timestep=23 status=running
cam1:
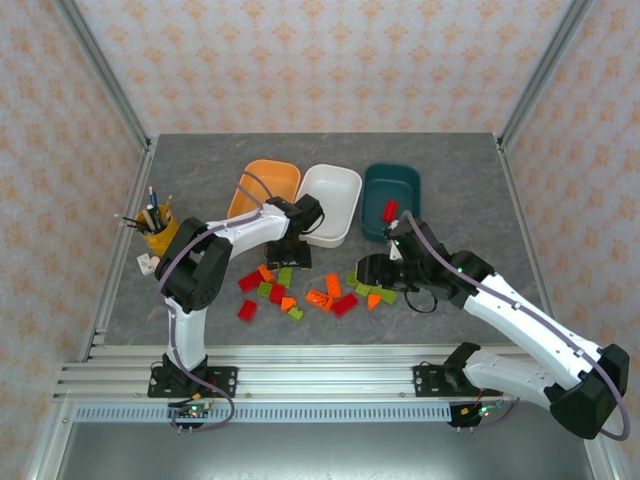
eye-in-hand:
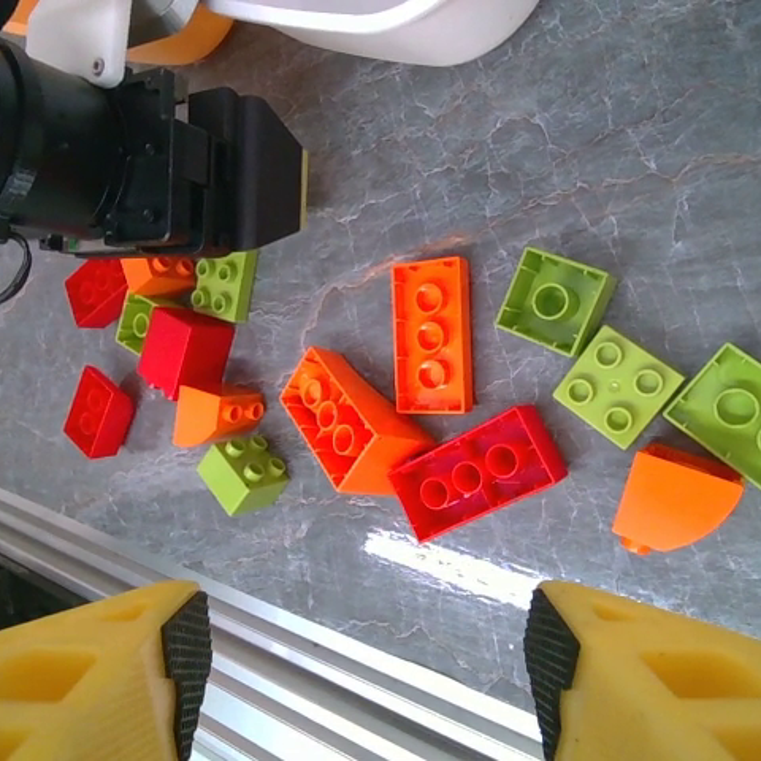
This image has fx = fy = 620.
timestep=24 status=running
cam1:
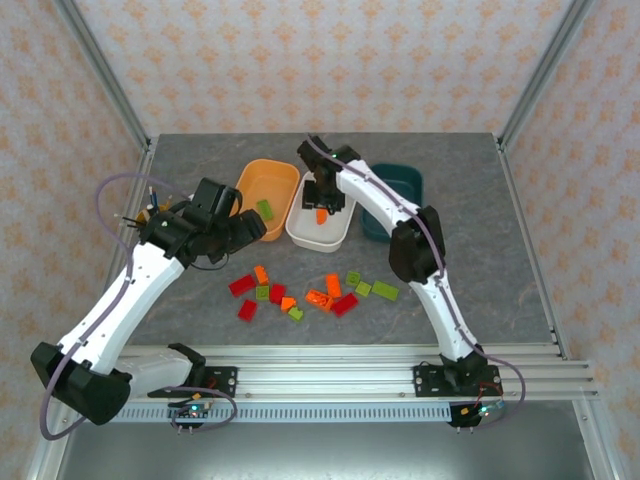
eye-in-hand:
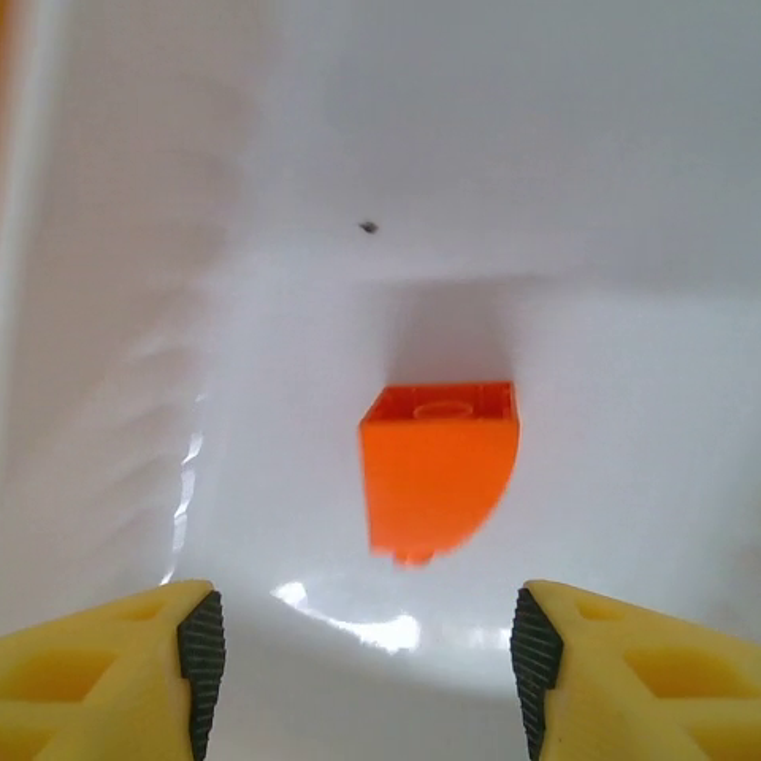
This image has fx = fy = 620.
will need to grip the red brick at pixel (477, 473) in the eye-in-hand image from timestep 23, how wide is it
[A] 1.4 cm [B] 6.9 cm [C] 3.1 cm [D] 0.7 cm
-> C
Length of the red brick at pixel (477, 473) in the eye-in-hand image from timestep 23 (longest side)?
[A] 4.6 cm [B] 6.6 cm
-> B
